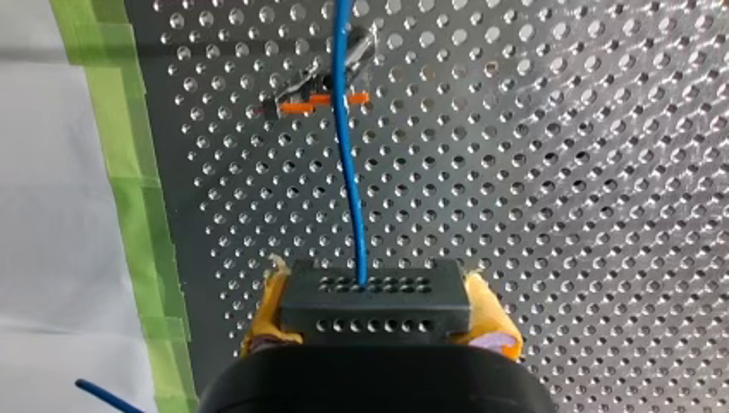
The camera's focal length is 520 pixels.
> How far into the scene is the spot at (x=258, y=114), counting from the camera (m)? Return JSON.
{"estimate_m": 0.36}
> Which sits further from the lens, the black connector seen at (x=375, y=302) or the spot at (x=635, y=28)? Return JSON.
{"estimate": "spot at (x=635, y=28)"}
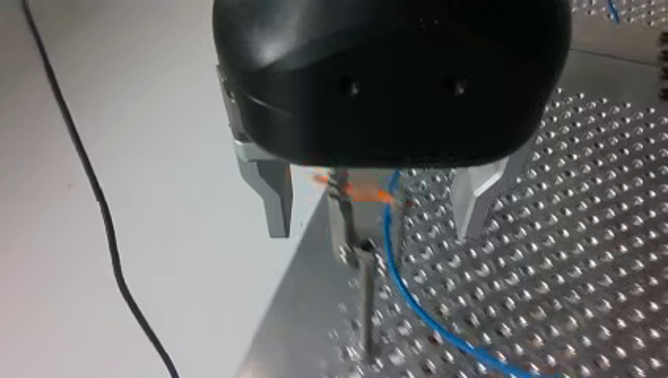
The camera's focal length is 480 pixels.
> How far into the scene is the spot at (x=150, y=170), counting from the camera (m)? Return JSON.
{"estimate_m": 0.44}
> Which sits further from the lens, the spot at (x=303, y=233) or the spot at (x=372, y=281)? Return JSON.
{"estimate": "spot at (x=303, y=233)"}
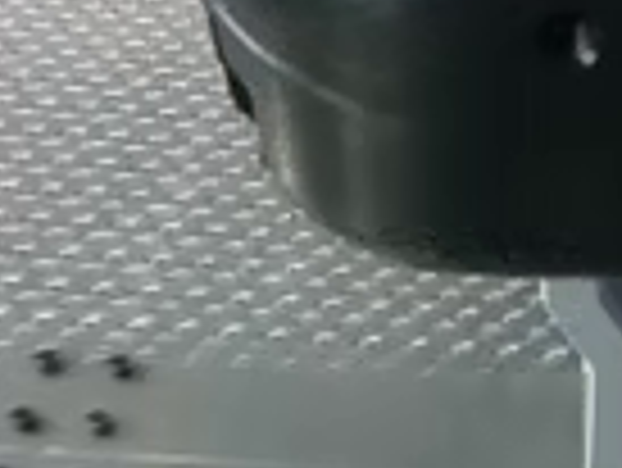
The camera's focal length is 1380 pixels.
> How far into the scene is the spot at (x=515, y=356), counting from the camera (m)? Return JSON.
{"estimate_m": 0.58}
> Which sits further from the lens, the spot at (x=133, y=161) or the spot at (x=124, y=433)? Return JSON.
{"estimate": "spot at (x=133, y=161)"}
